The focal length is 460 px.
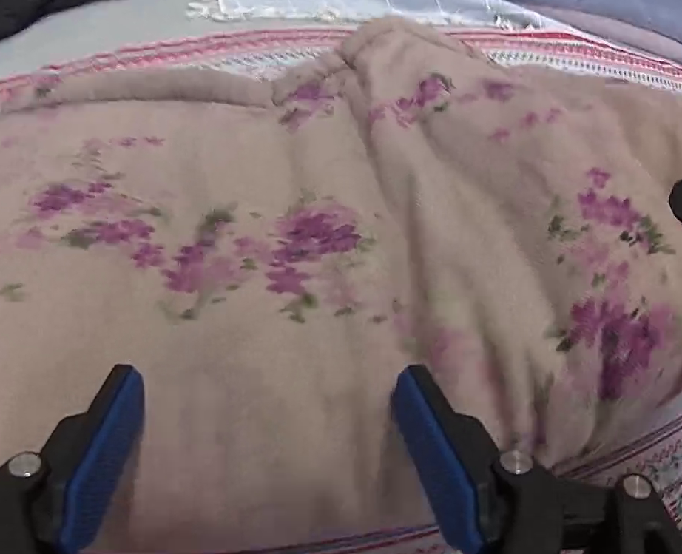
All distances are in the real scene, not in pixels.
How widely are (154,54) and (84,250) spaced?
1.140ft

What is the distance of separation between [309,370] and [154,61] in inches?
16.07

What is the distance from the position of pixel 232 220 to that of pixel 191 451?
9.9 centimetres

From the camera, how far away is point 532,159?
0.168m

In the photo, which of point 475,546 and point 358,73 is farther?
point 358,73

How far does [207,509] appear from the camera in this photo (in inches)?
4.36

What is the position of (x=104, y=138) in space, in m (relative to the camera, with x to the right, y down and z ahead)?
(-0.136, -0.081, 0.230)

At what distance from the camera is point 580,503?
0.070 m

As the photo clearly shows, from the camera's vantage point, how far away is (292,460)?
0.117 m

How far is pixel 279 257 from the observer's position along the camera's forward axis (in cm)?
16.3

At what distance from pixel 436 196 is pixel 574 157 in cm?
6.1

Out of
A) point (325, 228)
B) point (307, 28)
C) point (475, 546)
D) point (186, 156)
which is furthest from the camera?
point (307, 28)

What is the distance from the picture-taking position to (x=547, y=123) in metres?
0.177

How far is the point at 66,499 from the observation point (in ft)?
0.195

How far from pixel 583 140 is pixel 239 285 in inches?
6.06

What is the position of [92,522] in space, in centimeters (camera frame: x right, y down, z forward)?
(-4.3, 4.5, 6.4)

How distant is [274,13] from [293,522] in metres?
0.565

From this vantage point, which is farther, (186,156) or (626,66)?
(626,66)

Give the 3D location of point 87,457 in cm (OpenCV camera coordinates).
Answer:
(-4.6, 3.4, 7.0)

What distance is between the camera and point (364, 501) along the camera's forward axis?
0.379 feet

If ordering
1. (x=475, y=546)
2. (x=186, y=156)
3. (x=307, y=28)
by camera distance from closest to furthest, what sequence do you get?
1. (x=475, y=546)
2. (x=186, y=156)
3. (x=307, y=28)

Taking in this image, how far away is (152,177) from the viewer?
209 mm

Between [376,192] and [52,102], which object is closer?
[376,192]
